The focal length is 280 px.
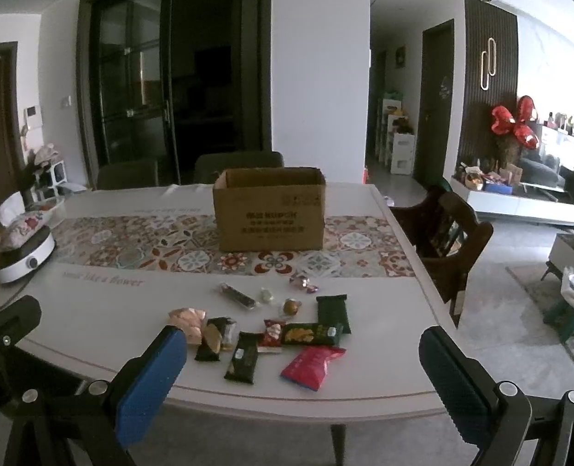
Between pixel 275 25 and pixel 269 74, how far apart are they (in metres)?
0.326

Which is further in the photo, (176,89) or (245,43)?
(176,89)

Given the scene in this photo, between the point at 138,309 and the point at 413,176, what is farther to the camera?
the point at 413,176

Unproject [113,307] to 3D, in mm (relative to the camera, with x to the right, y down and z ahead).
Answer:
(-330, 138, 453)

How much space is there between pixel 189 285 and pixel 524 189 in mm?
3112

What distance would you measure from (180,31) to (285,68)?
850mm

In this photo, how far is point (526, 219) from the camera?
2.148 metres

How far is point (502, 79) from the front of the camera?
6.082 ft

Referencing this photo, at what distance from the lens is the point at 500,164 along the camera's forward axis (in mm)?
2190

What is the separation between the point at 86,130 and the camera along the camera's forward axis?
5.650 ft

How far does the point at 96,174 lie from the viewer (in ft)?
6.298

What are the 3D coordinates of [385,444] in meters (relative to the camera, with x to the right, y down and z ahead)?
(0.344, 0.762, 0.767)

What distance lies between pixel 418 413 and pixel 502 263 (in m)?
2.075

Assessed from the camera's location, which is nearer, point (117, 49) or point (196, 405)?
point (196, 405)

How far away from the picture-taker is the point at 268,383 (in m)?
0.329

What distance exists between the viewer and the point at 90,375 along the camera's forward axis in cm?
31.4

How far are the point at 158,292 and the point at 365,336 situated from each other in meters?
0.382

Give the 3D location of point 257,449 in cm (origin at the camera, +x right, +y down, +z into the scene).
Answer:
(-12.0, 76.8, 79.5)

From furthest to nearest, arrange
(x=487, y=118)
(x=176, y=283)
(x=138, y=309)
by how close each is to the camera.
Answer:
(x=487, y=118), (x=176, y=283), (x=138, y=309)

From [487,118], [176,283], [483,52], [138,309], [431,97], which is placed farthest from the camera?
[431,97]

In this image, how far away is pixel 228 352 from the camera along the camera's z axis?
37.6 cm

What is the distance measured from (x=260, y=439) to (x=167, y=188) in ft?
3.352

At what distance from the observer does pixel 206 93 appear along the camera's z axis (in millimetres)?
1749
